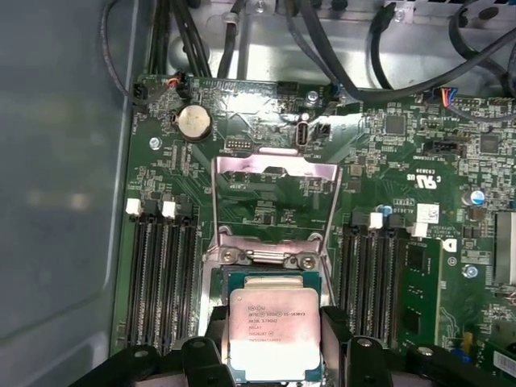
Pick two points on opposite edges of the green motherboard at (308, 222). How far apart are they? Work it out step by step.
Physical size ≈ 21.8 cm
Edge pixels: (126, 214), (497, 232)
Size in the image = √((497 - 126)² + (232 - 214)²) = 371 px
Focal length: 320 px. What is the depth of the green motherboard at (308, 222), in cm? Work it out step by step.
Depth = focal length · physical size / size in the image = 320 · 21.8 / 371 = 18.8 cm
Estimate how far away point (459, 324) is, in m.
0.187
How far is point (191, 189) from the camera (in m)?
0.195
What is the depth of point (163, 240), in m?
0.191
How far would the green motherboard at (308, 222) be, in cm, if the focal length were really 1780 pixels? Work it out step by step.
Depth = focal length · physical size / size in the image = 1780 · 21.8 / 371 = 104.6 cm
